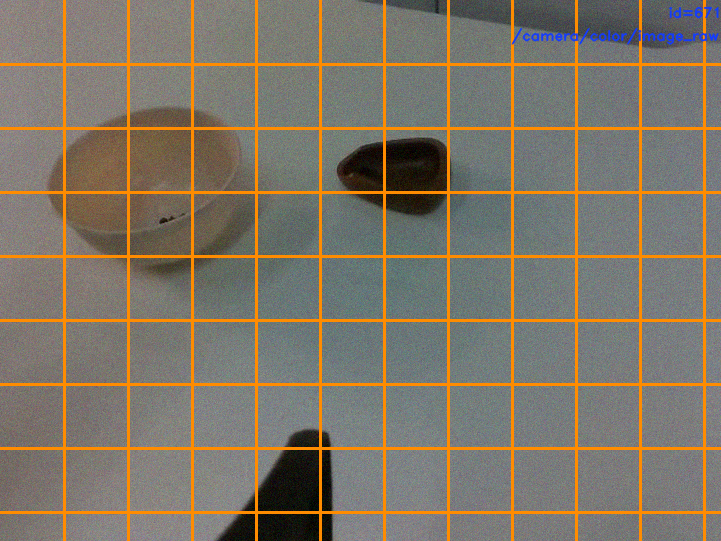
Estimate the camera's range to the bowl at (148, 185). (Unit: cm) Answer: 59
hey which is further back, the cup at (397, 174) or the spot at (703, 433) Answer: cup at (397, 174)
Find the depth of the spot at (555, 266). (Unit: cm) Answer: 51
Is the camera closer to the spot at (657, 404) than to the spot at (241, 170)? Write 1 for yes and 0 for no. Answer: 1
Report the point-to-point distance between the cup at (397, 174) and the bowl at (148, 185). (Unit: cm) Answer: 21
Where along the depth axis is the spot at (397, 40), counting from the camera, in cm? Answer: 74
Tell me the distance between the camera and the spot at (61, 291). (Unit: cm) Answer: 54
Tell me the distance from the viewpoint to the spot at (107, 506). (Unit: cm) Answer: 42
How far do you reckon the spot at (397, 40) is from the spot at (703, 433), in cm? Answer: 50
